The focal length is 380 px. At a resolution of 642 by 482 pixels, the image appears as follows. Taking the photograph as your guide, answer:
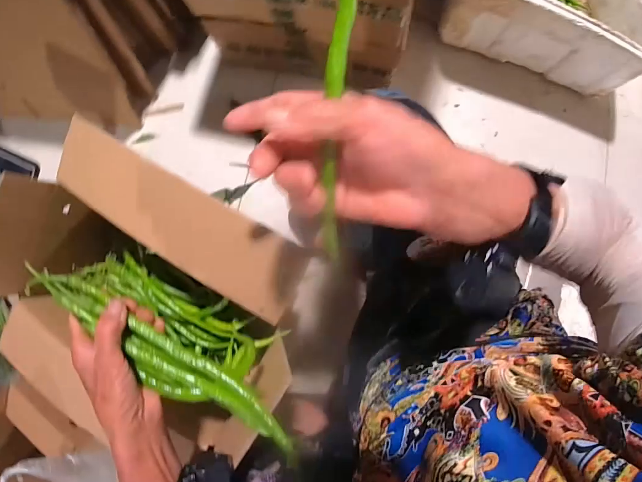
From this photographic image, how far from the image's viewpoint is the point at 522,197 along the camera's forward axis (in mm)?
221

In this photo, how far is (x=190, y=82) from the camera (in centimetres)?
73.2

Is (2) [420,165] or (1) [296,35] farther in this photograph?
(1) [296,35]

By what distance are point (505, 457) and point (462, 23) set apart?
0.72 m

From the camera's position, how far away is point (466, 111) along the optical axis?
2.374 ft

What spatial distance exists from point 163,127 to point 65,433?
0.67 metres

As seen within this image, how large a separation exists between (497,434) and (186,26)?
0.87 meters

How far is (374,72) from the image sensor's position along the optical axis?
2.063ft

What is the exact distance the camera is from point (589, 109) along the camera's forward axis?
71.8cm

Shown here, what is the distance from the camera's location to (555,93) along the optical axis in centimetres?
73.1

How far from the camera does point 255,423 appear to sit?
29.3 centimetres

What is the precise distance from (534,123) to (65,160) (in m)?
0.90

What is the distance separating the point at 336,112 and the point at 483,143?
2.102 feet

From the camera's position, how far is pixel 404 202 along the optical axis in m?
0.22

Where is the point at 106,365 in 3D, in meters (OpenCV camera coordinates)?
(-0.171, 0.103, 0.257)

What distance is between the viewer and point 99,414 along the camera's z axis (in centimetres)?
24.8

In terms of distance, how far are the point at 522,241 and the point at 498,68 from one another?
67.7cm

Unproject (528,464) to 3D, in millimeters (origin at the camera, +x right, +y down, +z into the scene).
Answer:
(129, 143, 179)

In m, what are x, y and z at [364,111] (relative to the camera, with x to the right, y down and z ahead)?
(0.023, -0.069, 0.192)
